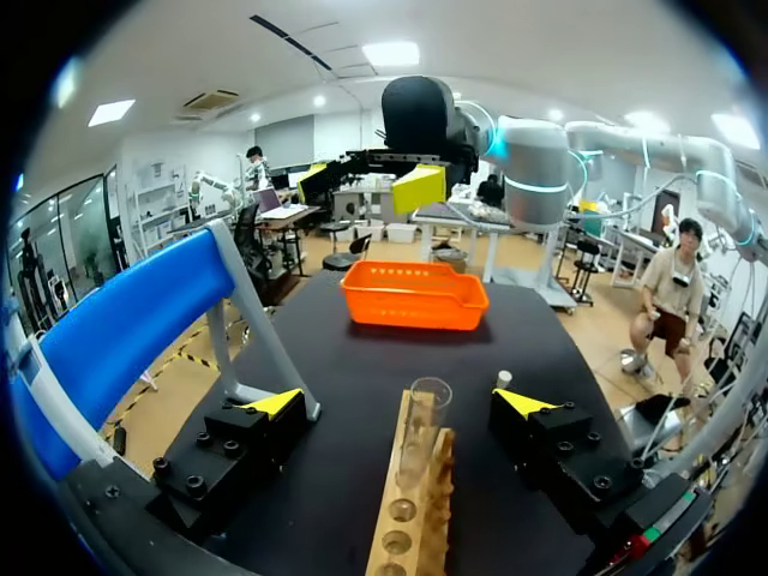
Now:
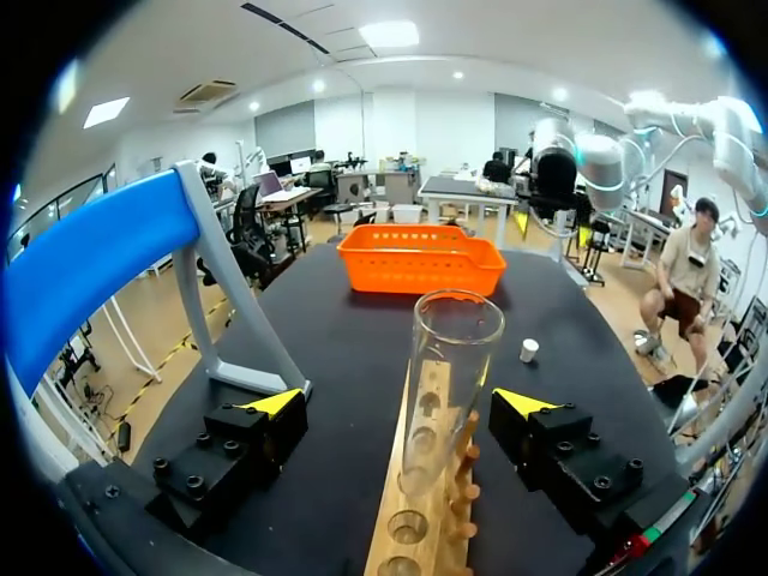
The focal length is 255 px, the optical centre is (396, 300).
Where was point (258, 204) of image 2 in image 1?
[257, 221]
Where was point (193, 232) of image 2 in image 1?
[227, 286]
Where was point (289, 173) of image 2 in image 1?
[287, 186]
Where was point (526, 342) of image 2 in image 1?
[501, 373]
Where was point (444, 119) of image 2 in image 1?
hidden
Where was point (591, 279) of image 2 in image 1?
[579, 299]
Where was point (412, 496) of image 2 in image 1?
[405, 489]
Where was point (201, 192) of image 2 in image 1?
[231, 248]
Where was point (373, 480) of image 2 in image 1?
[374, 483]
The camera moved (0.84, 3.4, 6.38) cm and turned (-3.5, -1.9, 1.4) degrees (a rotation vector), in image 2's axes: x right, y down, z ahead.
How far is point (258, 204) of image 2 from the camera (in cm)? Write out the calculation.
Same point in image 1: (257, 221)
Lens distortion: too large to triangulate
Estimated depth ≈ 168.7 cm
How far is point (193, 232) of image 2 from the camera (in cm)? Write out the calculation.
Same point in image 1: (227, 286)
Lens distortion: too large to triangulate
Estimated depth ≈ 15.4 cm
